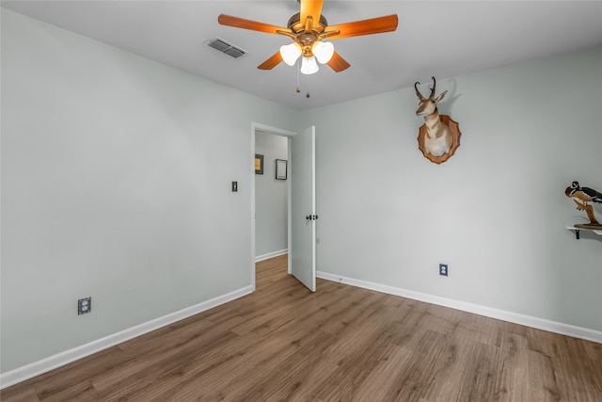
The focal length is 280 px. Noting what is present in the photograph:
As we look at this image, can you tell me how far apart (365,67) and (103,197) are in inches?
103

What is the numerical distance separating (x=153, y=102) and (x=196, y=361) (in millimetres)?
2265

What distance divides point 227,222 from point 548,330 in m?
3.33

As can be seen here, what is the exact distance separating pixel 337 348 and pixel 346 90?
109 inches

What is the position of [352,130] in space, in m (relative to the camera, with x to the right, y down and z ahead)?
(0.69, -0.95, 3.73)

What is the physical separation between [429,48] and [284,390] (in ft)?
9.29

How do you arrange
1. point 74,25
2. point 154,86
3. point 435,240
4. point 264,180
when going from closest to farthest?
point 74,25, point 154,86, point 435,240, point 264,180

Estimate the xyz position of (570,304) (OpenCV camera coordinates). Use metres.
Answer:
(2.37, 0.91, 2.44)

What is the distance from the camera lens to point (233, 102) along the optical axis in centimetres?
328

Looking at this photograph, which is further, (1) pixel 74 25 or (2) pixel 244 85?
(2) pixel 244 85

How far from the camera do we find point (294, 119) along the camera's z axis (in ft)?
13.9

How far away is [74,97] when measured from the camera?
213 cm

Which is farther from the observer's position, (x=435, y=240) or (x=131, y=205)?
(x=435, y=240)

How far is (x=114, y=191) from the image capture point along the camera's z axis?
7.64 feet

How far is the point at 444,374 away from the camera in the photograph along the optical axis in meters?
1.93

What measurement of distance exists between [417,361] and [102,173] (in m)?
2.88

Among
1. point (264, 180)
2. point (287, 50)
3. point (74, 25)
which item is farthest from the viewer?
point (264, 180)

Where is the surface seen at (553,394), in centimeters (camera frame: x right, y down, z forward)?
(158, 121, 173)

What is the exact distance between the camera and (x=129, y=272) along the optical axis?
2430 mm

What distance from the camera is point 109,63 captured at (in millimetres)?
2295

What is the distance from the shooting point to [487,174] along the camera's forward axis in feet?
9.16

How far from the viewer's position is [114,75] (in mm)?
2324

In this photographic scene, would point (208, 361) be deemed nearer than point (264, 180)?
Yes
